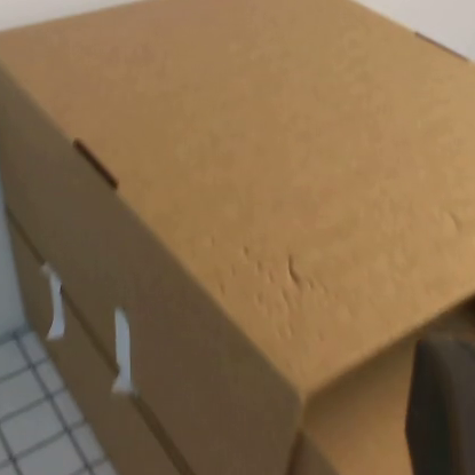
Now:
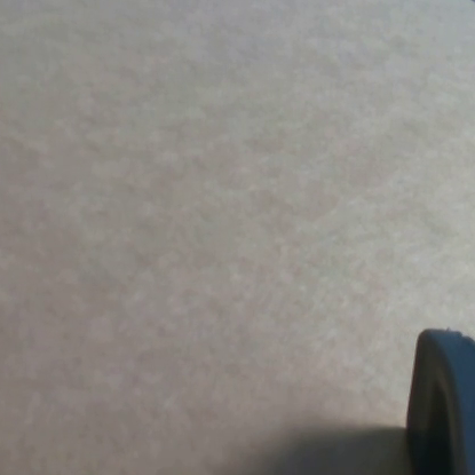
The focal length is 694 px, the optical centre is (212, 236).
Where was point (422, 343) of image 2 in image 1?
on the gripper
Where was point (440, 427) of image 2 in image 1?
on the gripper
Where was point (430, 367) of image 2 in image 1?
on the gripper
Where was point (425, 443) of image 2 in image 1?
on the gripper
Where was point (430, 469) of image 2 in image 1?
on the gripper
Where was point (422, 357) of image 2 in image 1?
on the gripper
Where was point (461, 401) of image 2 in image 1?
on the gripper
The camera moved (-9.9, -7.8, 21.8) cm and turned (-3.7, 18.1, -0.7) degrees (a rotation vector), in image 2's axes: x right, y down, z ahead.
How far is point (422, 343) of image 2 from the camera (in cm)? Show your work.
In image 1: it moves with the camera, so can't triangulate
Depth by eye ≈ 11.4 cm
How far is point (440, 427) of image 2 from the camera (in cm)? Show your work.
In image 1: it moves with the camera, so can't triangulate
Depth by eye ≈ 10.1 cm
